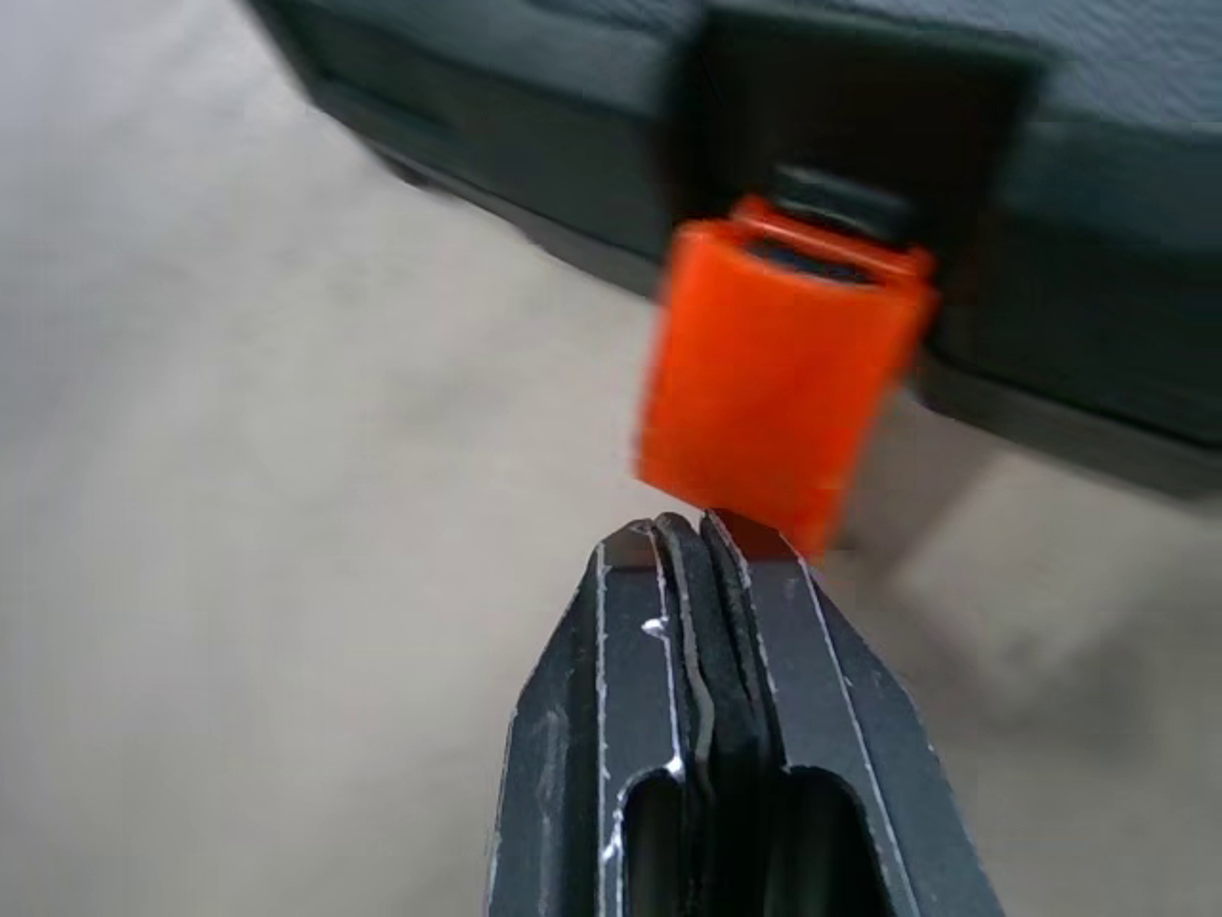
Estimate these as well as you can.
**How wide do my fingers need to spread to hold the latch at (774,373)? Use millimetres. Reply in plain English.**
The physical width of the latch at (774,373) comes out to 26 millimetres.

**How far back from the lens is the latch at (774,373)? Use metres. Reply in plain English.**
The z-distance from the camera to the latch at (774,373) is 0.082 metres.

